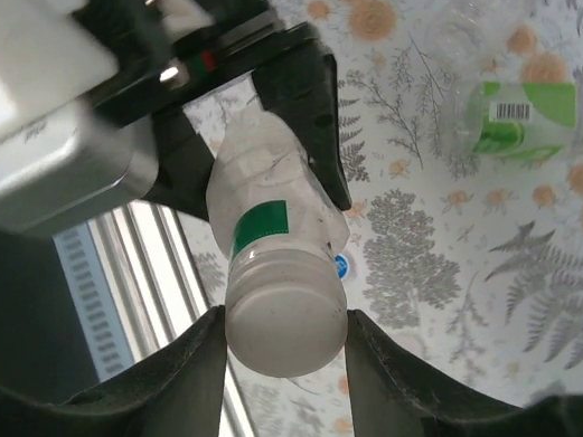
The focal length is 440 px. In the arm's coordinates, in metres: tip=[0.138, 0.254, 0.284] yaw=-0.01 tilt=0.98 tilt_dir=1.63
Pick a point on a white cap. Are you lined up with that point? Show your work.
White cap: pixel (285, 301)
Spot straight below the gripper: (286, 316)
Offset right in the image ~ 0.002 m
Offset up in the image ~ 0.005 m
Image right, in the arm's axes = (cos(yaw), sin(yaw)) = (cos(-0.01), sin(-0.01)) = (1.000, -0.010)
Image up, in the arm's axes = (-sin(yaw), cos(yaw)) = (0.010, 1.000)
Move = offset right * image right + offset up * image up = 0.002 * (1.000, -0.010) + 0.005 * (0.010, 1.000) = (0.002, 0.005) m
Goal = tip + move = (0.138, 0.254) + (0.002, 0.005) = (0.140, 0.259) m
Distance to move = sqrt(0.002**2 + 0.005**2) = 0.005 m
Lined up (within 0.02 m)? 0.005 < 0.02, so yes
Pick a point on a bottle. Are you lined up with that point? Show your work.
Bottle: pixel (281, 233)
Spot straight below the gripper: (286, 316)
Offset right in the image ~ -0.001 m
Offset up in the image ~ 0.029 m
Image right, in the arm's axes = (cos(yaw), sin(yaw)) = (cos(-0.01), sin(-0.01)) = (1.000, -0.010)
Image up, in the arm's axes = (-sin(yaw), cos(yaw)) = (0.010, 1.000)
Move = offset right * image right + offset up * image up = -0.001 * (1.000, -0.010) + 0.029 * (0.010, 1.000) = (-0.001, 0.029) m
Goal = tip + move = (0.138, 0.254) + (-0.001, 0.029) = (0.137, 0.283) m
Distance to move = sqrt((-0.001)**2 + 0.029**2) = 0.029 m
Lined up (within 0.02 m)? 0.029 >= 0.02, so no
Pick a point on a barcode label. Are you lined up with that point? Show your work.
Barcode label: pixel (502, 111)
Spot straight below the gripper: (286, 316)
Offset right in the image ~ 0.154 m
Offset up in the image ~ 0.164 m
Image right, in the arm's axes = (cos(yaw), sin(yaw)) = (cos(-0.01), sin(-0.01)) = (1.000, -0.010)
Image up, in the arm's axes = (-sin(yaw), cos(yaw)) = (0.010, 1.000)
Move = offset right * image right + offset up * image up = 0.154 * (1.000, -0.010) + 0.164 * (0.010, 1.000) = (0.156, 0.162) m
Goal = tip + move = (0.138, 0.254) + (0.156, 0.162) = (0.294, 0.416) m
Distance to move = sqrt(0.156**2 + 0.162**2) = 0.225 m
Lined up (within 0.02 m)? 0.225 >= 0.02, so no
